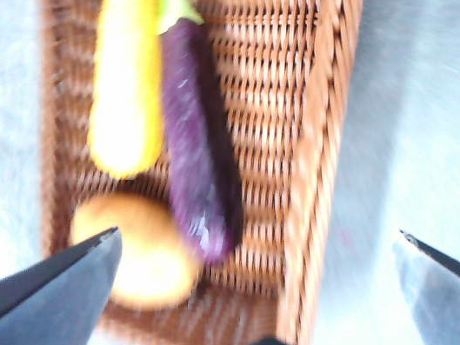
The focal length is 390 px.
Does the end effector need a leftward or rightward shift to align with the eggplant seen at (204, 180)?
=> left
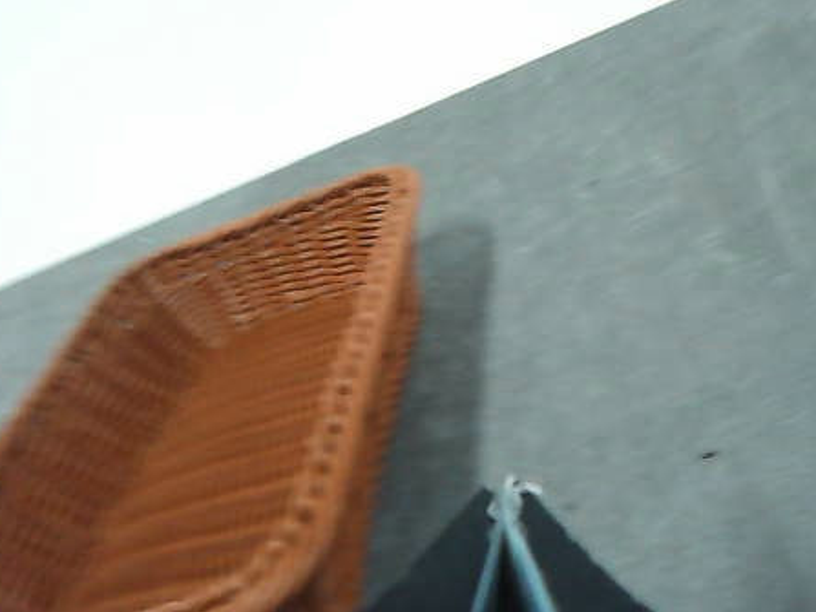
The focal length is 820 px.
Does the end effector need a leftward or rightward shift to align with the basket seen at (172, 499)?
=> left
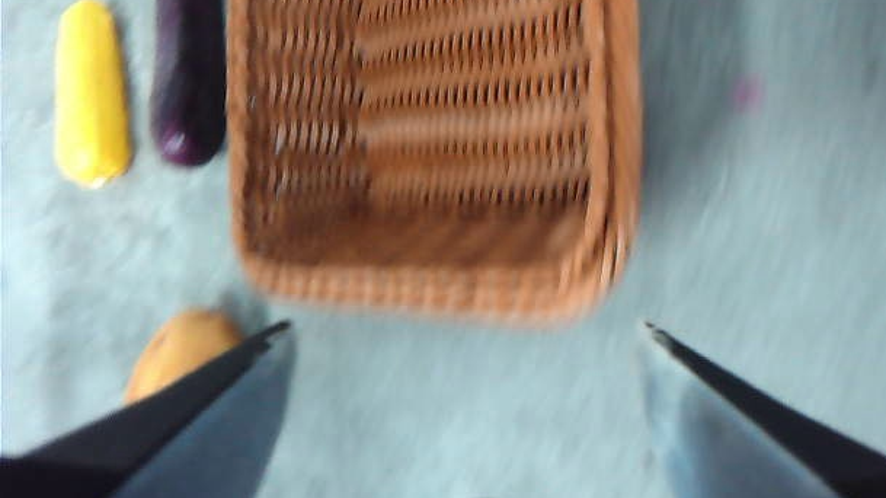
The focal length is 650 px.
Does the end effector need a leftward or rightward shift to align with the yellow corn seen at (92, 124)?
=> left
